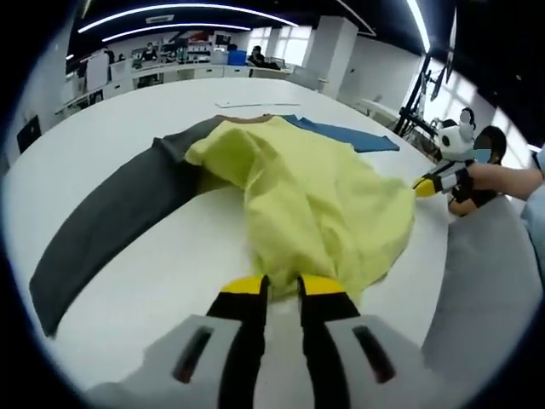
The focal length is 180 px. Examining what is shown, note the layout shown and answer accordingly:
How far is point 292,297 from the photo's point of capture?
0.400 feet

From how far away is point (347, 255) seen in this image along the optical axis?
0.139m

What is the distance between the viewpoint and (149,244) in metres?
0.123

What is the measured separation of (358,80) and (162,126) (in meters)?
5.226

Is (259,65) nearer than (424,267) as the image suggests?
No

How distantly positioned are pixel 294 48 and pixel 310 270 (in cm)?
613.5

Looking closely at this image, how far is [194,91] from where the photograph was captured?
0.503 m

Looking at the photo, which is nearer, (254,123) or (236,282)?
(236,282)

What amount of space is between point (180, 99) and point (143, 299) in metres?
0.541

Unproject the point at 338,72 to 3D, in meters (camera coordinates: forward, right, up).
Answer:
(3.381, 1.389, 3.054)

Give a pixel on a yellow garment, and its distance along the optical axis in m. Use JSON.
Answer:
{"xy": [315, 196], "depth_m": 0.172}

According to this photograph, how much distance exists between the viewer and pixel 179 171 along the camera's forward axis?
18.8 centimetres

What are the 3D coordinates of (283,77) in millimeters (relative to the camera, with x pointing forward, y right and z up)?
(2483, 37, 2029)

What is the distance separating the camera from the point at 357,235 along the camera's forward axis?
0.556 ft

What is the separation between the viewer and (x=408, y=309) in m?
0.124

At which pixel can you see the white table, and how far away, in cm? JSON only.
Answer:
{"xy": [154, 298], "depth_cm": 9.4}

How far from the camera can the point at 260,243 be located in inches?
4.65

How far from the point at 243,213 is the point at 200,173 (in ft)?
0.255

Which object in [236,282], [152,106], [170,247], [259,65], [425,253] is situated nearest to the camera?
[236,282]

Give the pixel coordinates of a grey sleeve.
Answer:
(111, 221)
